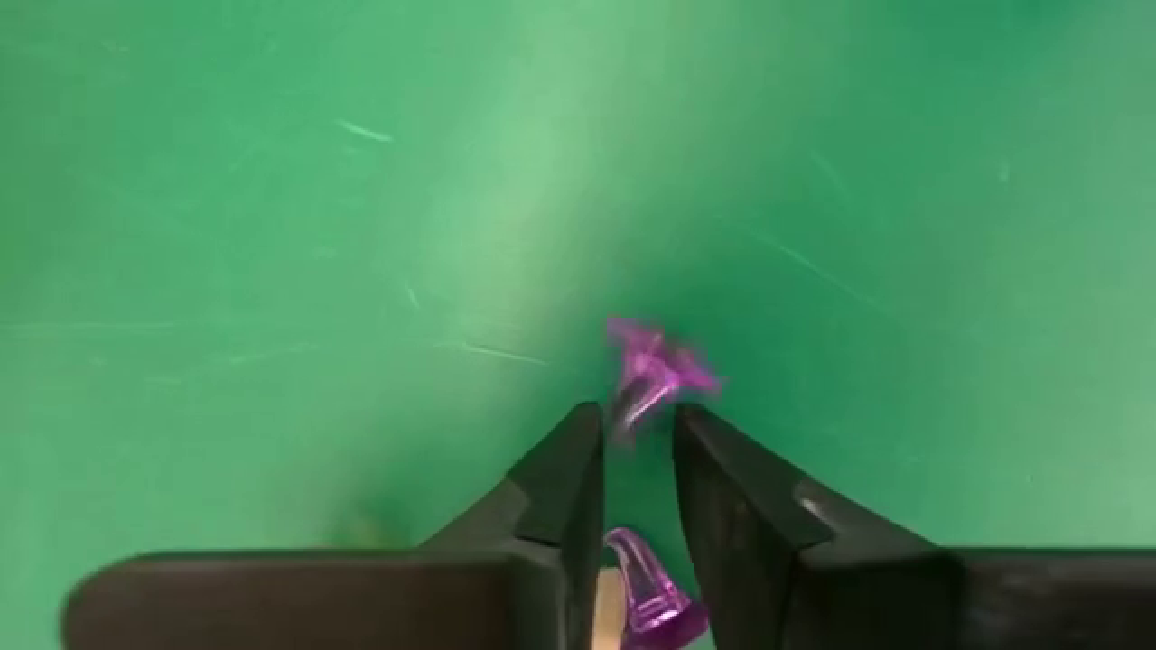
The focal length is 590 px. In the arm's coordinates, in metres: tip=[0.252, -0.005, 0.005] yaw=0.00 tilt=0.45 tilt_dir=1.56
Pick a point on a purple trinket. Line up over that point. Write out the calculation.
Purple trinket: pixel (654, 369)
Going straight down, the gripper lands at: (637, 432)
Error right in the picture ≈ 0.003 m
Error up in the picture ≈ 0.012 m
Picture right, in the arm's axes = (cos(yaw), sin(yaw)) = (cos(0.00), sin(0.00)) = (1.000, 0.000)
Picture up, in the arm's axes = (-sin(yaw), cos(yaw)) = (0.000, 1.000)
Move = error right · picture right + error up · picture up = 0.003 · (1.000, 0.000) + 0.012 · (0.000, 1.000) = (0.003, 0.012) m
New position = tip + move = (0.252, -0.005) + (0.003, 0.012) = (0.255, 0.007) m
Length of the move = √(0.003² + 0.012²) = 0.012 m
Lined up to begin with (within 0.02 m)? 0.012 < 0.02, so yes
